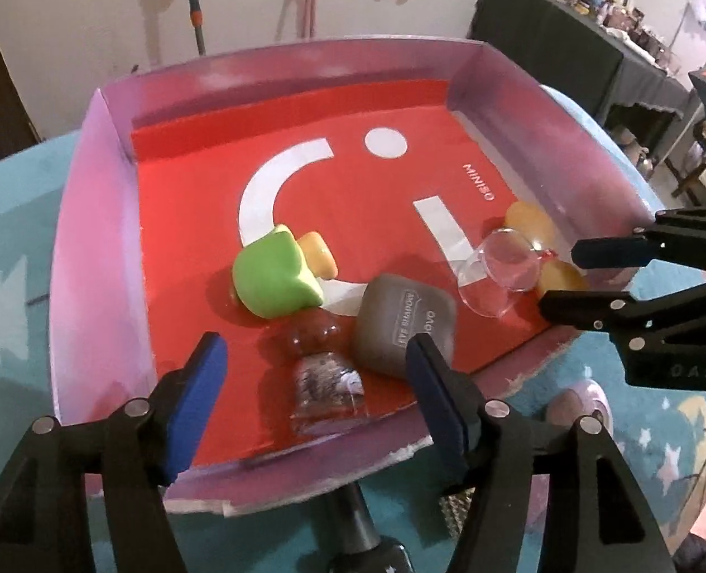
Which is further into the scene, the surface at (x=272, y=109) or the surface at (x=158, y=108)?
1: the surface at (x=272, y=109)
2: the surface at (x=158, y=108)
1
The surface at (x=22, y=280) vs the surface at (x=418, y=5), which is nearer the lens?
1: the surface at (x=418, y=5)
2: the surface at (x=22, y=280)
2
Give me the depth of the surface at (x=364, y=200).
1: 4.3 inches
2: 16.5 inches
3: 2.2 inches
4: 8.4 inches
4
